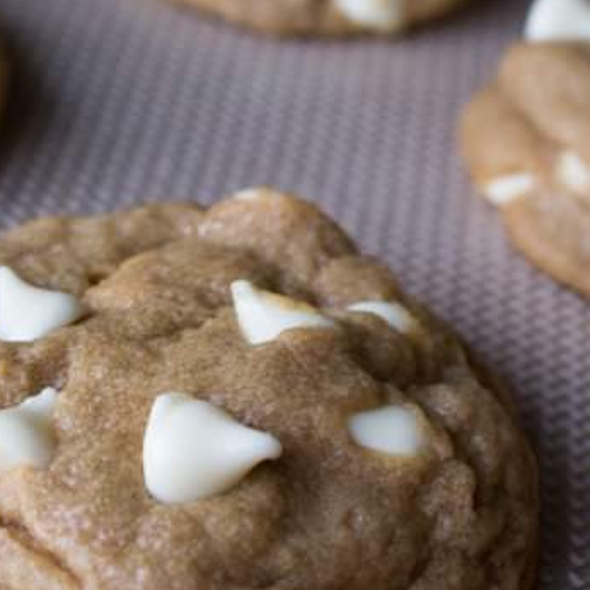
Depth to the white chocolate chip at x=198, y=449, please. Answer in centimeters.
About 19.9 cm.
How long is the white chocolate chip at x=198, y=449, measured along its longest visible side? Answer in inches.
About 0.4 in.
